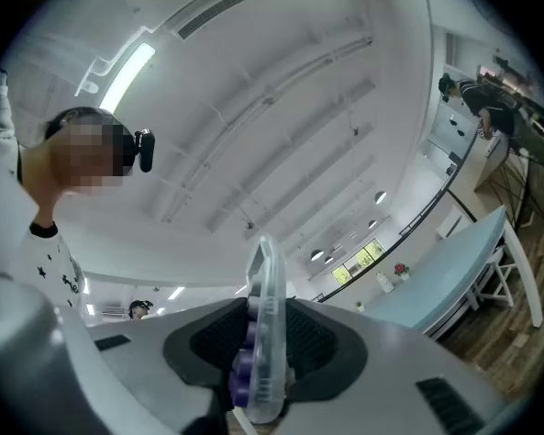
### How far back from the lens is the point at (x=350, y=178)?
4.509 m

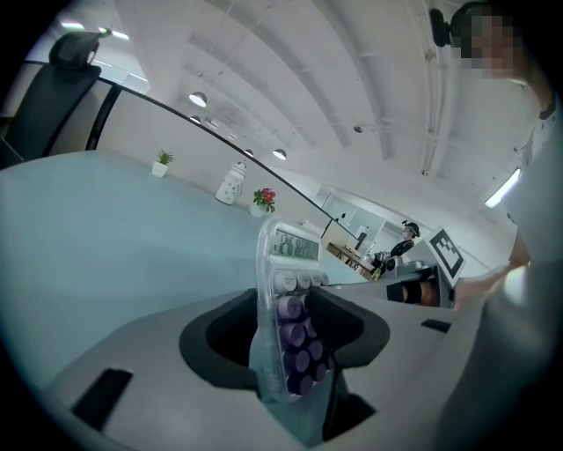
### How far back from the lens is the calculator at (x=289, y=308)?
0.088 m

